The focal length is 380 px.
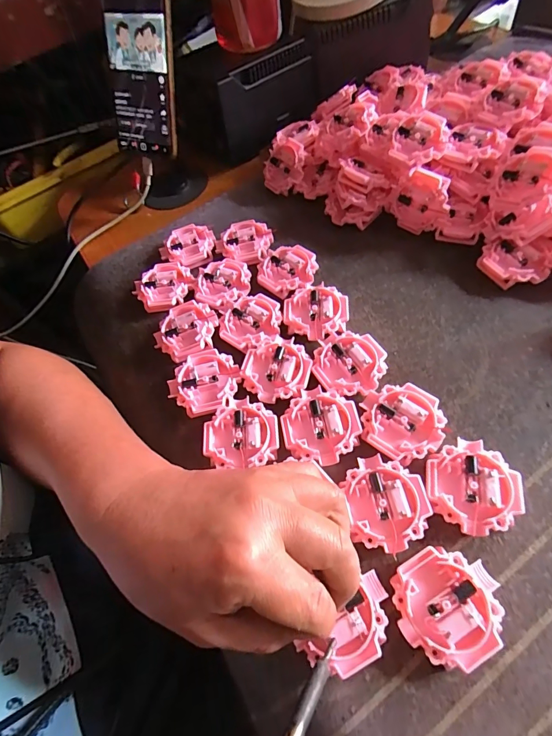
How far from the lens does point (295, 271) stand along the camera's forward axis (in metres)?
0.336

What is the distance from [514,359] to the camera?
0.278m

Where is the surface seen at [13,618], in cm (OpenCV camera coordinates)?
(-16.2, 15.5, 23.2)

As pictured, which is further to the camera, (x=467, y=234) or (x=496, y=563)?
(x=467, y=234)

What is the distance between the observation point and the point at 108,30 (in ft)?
1.166

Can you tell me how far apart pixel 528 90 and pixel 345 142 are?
161 mm

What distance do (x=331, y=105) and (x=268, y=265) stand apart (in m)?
0.244

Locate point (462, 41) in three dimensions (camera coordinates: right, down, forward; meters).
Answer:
(0.257, -0.452, 0.520)

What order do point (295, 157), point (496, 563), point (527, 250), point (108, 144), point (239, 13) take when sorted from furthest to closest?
point (108, 144)
point (239, 13)
point (295, 157)
point (527, 250)
point (496, 563)

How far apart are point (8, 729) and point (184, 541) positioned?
15.2 cm

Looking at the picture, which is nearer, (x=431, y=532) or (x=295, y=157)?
(x=431, y=532)

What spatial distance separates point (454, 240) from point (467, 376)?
0.462 ft

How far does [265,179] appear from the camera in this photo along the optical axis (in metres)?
0.418

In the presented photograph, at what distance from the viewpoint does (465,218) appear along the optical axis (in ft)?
1.122

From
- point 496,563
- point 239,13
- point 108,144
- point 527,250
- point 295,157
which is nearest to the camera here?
point 496,563

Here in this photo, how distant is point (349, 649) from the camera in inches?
7.65

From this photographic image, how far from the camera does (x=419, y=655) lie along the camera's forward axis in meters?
0.200

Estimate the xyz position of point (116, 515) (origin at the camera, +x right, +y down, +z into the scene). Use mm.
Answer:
(-79, 73, 186)

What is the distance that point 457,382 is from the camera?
27.5 cm

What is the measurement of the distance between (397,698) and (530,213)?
34.5cm

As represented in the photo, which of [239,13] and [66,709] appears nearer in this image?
[66,709]

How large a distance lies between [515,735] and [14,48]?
2.208 feet

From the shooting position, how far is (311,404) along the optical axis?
0.873 feet
